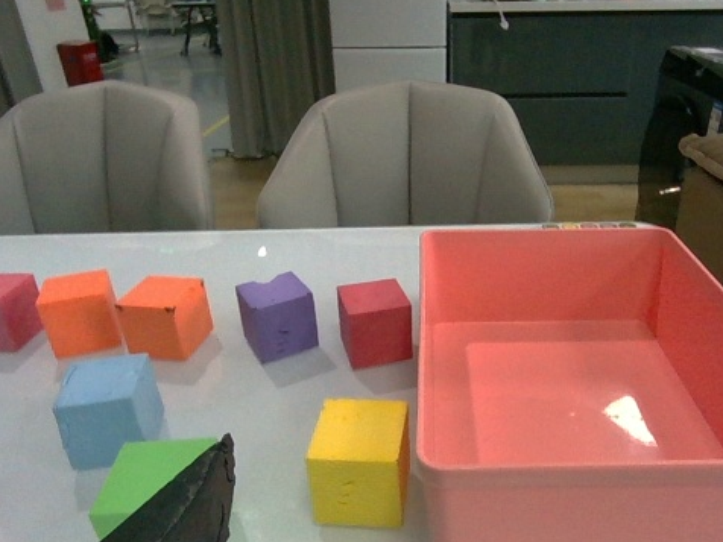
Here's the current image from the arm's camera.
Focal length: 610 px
- the depth at the point at (120, 190)?
Options: 198.1 cm | 351.2 cm | 111.7 cm | 622.8 cm
- 111.7 cm
- Work out whether the point at (240, 457) or the point at (143, 331) is the more distant one.
Options: the point at (143, 331) | the point at (240, 457)
- the point at (143, 331)
- Which one is more in the foreground, the point at (202, 506) or the point at (688, 372)?
Options: the point at (202, 506) | the point at (688, 372)
- the point at (202, 506)
